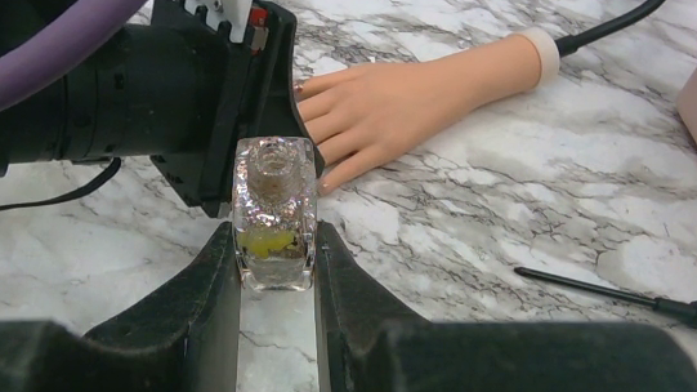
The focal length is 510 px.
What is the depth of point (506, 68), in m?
0.375
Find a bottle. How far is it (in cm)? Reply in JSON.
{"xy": [275, 195], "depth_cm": 12.0}
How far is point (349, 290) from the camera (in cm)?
9.5
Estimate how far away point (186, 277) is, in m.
0.103
